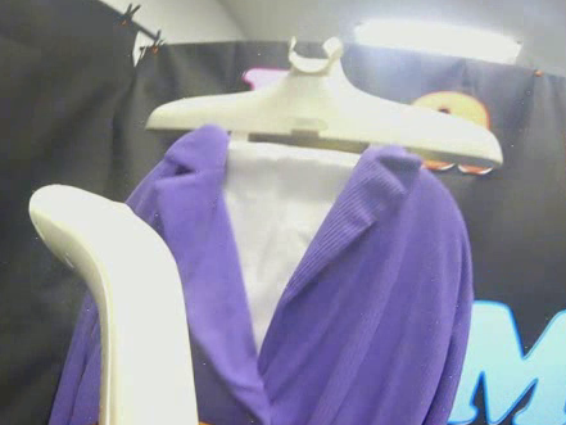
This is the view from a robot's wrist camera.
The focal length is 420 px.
[request] How much farther than pixel [172, 220] is pixel [58, 285] from the camera?
[reply] about 571 mm
[request] How much farther than the purple cardigan at [365, 321] is pixel [262, 10] from the camera?
[reply] about 2332 mm
[request] How much farther than the white backing at [275, 218] is pixel [76, 154] from the camera?
[reply] about 594 mm
[request] How much farther than pixel [492, 150] is pixel [41, 143] from the camera?
[reply] about 493 mm
